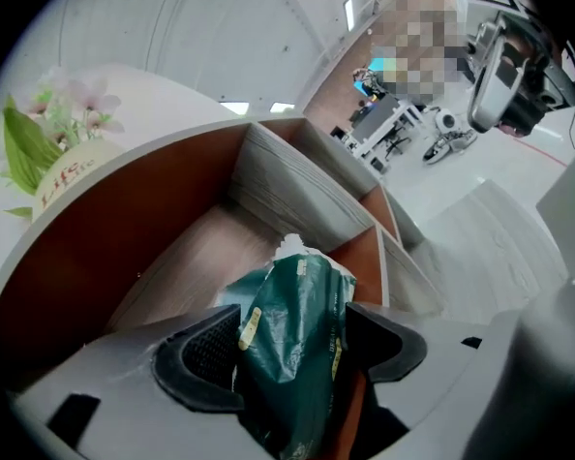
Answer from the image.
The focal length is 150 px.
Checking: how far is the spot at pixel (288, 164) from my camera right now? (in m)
The camera is 0.171 metres from the spot at pixel (288, 164).
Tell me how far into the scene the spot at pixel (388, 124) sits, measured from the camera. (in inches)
Depth: 59.8 inches.
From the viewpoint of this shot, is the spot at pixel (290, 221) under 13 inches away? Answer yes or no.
yes
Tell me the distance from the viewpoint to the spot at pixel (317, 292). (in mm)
Approximately 93 millimetres.
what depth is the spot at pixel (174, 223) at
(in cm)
Around 14.5 centimetres.
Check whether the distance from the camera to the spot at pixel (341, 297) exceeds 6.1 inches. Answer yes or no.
no
